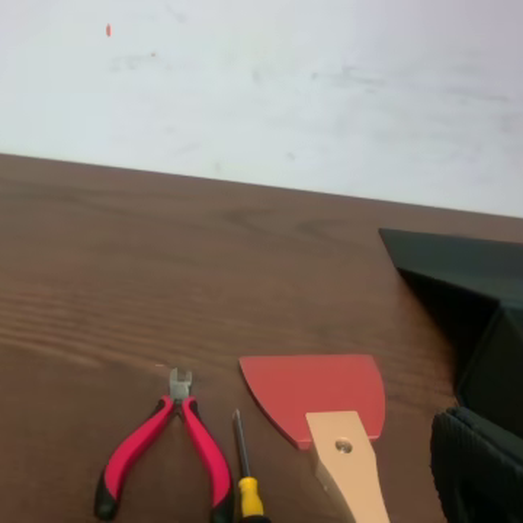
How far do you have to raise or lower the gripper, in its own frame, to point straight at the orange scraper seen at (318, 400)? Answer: 14.1 cm down.
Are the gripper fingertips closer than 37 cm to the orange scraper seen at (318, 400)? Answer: Yes.
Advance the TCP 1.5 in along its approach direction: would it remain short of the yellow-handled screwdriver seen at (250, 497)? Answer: Yes.
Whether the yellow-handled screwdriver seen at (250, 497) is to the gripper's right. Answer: Yes.
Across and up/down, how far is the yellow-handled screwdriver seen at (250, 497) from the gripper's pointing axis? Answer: 2.4 cm to the right, then 14.6 cm down.
